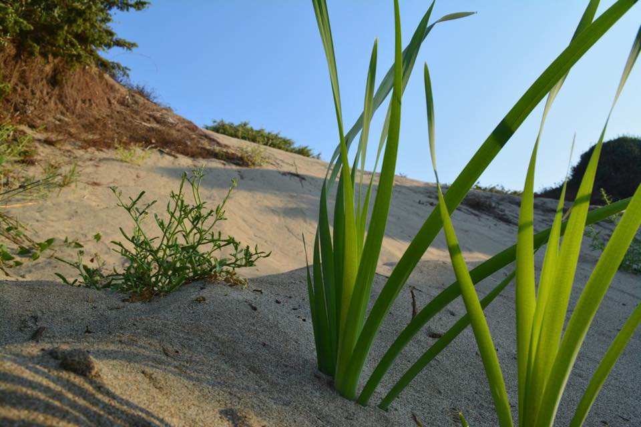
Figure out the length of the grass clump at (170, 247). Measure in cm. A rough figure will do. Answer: 40 cm.
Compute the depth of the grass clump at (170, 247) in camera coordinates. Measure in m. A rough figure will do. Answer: 1.08 m.
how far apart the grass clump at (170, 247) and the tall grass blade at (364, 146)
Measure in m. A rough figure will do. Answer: 0.49 m.
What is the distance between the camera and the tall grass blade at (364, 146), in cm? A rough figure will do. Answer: 74 cm.
